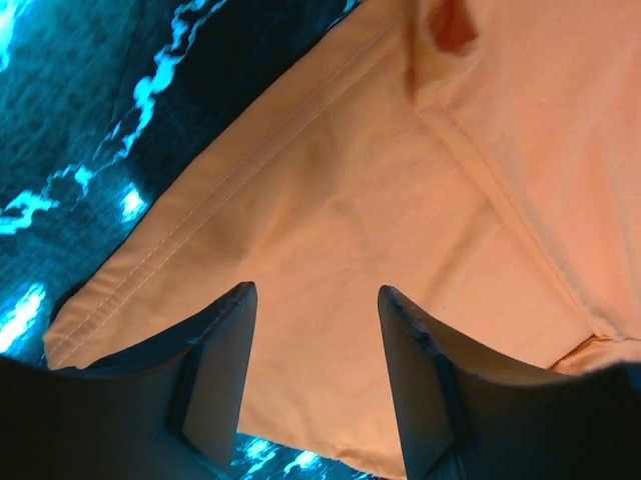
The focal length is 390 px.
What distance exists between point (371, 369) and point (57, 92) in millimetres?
232

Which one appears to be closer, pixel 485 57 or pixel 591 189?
pixel 485 57

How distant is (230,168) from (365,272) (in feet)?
0.310

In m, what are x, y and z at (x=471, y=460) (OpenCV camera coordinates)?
(0.025, 0.037, 0.066)

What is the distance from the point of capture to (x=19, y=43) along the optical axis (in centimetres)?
10.7

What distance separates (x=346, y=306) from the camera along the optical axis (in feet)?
0.726

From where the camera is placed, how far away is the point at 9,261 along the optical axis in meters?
0.142

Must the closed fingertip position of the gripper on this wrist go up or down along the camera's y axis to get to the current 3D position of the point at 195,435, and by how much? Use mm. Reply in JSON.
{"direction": "down", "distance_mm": 21}

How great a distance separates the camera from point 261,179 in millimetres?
156

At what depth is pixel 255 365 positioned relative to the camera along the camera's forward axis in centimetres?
22.5

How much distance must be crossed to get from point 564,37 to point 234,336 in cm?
17.9

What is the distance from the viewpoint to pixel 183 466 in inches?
3.01

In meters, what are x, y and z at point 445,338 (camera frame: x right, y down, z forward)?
(0.029, 0.022, 0.092)

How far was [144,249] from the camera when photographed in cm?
15.7

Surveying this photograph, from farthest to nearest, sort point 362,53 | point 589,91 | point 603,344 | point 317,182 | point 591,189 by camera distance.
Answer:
point 603,344
point 591,189
point 589,91
point 317,182
point 362,53

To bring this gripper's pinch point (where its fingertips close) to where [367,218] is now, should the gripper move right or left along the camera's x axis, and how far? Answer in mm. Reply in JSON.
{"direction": "right", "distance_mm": 23}

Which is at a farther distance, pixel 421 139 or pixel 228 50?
pixel 421 139

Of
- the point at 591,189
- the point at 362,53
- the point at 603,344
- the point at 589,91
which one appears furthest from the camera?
the point at 603,344

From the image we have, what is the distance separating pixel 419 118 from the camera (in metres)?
0.165

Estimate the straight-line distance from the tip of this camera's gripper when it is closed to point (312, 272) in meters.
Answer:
0.048

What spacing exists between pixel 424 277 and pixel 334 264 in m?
0.063

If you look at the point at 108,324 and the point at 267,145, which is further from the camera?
the point at 108,324

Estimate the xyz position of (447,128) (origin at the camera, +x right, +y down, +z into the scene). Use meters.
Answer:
(0.055, -0.051, 0.172)

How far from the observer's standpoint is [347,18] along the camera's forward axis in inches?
5.18

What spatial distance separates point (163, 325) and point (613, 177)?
268mm

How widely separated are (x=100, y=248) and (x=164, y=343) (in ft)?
0.281

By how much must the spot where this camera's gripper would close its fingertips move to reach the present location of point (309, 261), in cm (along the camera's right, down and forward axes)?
(-0.4, -1.1, 4.2)
